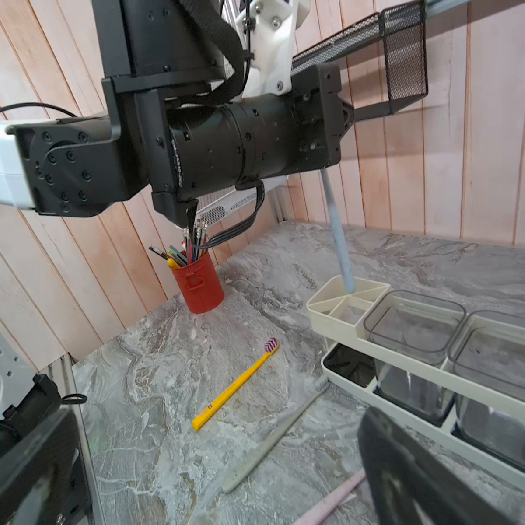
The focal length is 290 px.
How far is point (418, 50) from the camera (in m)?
0.49
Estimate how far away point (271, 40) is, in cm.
20.8
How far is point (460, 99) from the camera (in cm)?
50.3
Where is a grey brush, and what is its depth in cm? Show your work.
Position in the image: (240, 471)
Endpoints: (222, 490), (328, 380)
Size in pixels = √((328 − 222)² + (490 − 380)²) = 153 px
Actual size ≈ 18.3 cm
Distance from the camera = focal length × actual size ÷ size in pixels = 290 × 18.3 ÷ 153 = 34.7 cm
